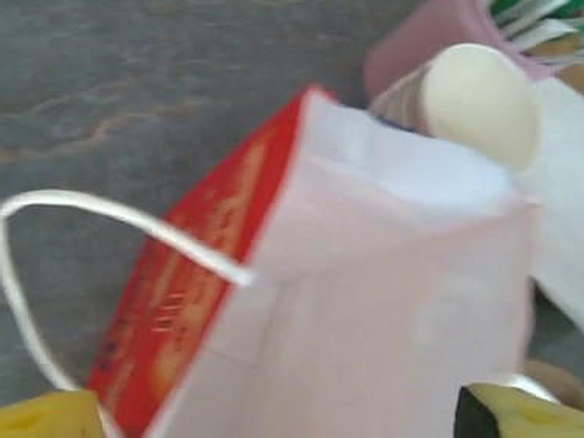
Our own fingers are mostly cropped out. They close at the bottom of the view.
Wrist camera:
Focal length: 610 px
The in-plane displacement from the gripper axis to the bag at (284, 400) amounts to 0.5 cm to the right and 21.1 cm down.
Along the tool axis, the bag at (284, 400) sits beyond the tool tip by 21.7 cm.
